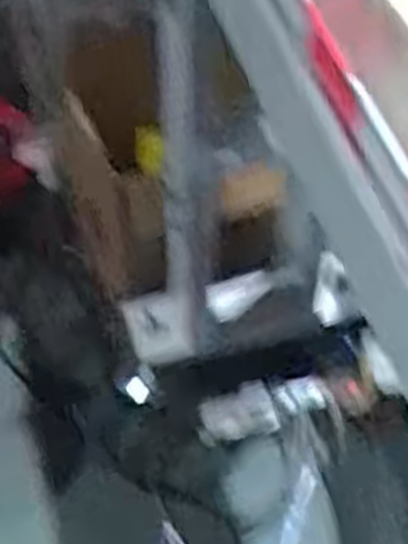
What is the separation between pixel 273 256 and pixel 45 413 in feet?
1.353

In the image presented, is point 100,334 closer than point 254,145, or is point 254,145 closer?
point 254,145

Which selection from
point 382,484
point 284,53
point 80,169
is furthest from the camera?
point 80,169

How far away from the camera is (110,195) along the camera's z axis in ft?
5.187

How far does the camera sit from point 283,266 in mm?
1430

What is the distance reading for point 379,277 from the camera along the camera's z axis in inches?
55.82

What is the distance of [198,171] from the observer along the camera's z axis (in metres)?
1.338

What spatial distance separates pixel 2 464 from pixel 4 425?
6.2 centimetres

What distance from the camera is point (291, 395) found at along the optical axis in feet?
4.816

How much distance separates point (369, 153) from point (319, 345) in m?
0.865

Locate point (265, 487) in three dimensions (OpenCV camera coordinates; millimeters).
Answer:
(85, 302, 1444)

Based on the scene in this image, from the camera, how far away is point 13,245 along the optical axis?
1645 millimetres

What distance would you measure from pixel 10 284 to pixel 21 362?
203 millimetres

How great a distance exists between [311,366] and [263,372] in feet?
0.220

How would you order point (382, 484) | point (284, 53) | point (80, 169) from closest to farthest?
point (284, 53)
point (382, 484)
point (80, 169)

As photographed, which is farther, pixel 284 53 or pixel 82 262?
pixel 82 262

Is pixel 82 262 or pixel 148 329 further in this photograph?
pixel 82 262

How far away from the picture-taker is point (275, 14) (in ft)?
3.815

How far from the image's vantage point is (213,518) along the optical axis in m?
1.445

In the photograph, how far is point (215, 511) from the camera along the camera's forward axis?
1.448 m

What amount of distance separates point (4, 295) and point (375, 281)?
0.627 meters

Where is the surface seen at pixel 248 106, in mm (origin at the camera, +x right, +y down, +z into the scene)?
(55, -206, 1280)

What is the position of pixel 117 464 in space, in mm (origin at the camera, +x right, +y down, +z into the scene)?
(-126, 279, 1492)
